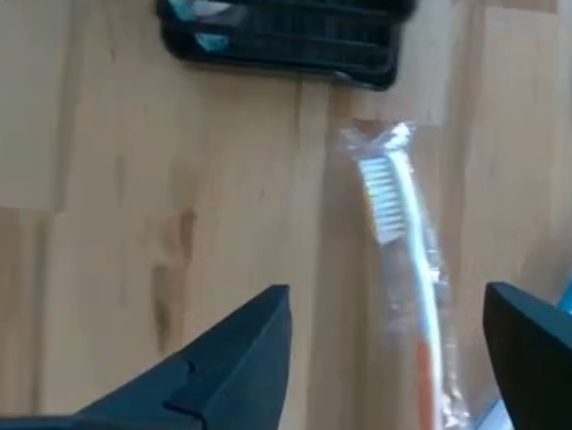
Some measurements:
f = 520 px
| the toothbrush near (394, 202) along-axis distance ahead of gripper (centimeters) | 7.2 |
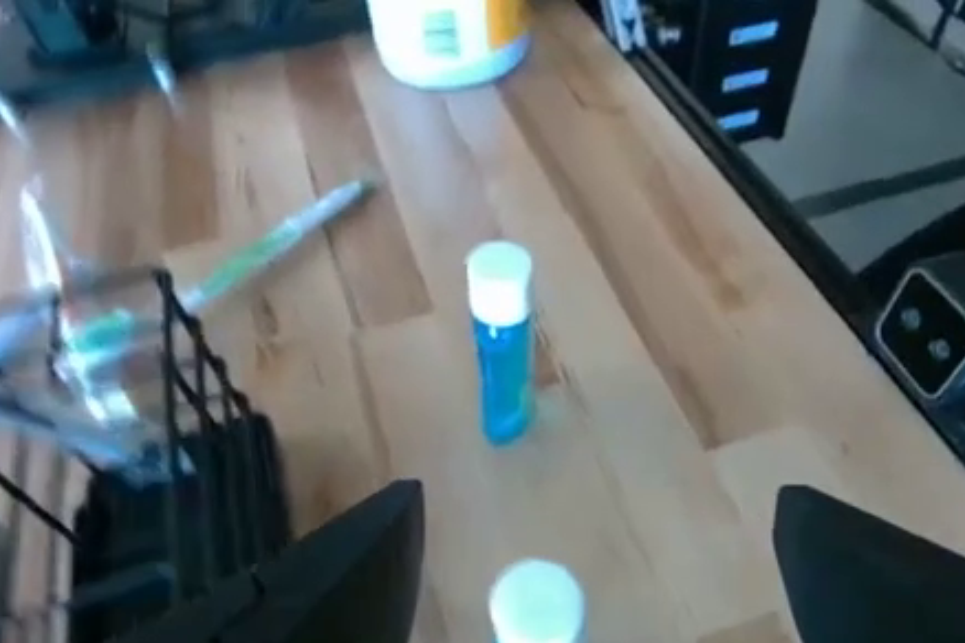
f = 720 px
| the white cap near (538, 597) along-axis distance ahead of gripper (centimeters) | 5.2 |
